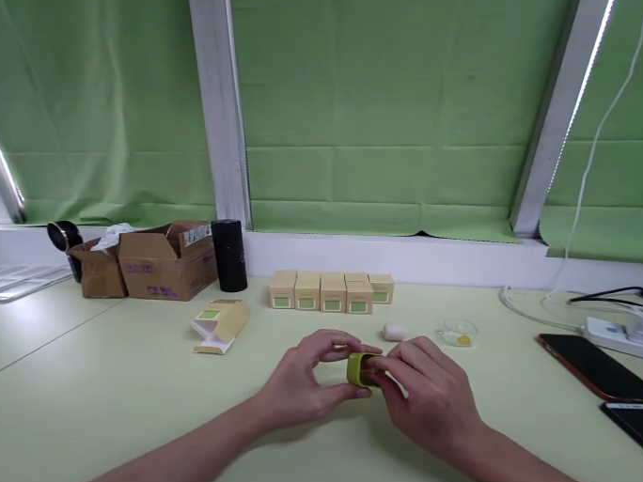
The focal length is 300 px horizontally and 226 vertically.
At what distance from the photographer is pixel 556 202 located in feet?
2.386

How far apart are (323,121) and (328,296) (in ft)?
1.795

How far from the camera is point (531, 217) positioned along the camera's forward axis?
76.2 centimetres

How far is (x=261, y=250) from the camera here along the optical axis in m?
0.763

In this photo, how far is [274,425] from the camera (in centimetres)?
29.2

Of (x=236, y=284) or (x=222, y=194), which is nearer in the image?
(x=236, y=284)

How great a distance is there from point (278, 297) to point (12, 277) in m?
0.767

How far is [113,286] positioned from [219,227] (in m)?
0.301

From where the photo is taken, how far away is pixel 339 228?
83.0cm

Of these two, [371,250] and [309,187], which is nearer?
[371,250]

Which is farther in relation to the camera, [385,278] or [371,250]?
[371,250]

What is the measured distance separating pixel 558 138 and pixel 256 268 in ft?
2.653

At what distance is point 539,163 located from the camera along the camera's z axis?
0.709 m

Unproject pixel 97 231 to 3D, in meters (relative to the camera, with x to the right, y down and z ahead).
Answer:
(-0.676, -0.038, 0.885)

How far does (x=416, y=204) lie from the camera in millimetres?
814

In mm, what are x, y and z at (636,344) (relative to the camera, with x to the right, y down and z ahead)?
(502, 220, 502)

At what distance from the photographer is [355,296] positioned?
23.90 inches

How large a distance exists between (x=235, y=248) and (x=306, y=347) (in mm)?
421

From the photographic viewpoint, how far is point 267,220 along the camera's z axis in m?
0.864

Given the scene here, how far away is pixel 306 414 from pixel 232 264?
0.472m

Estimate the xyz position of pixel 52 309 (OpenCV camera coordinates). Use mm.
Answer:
(-579, 197, 632)
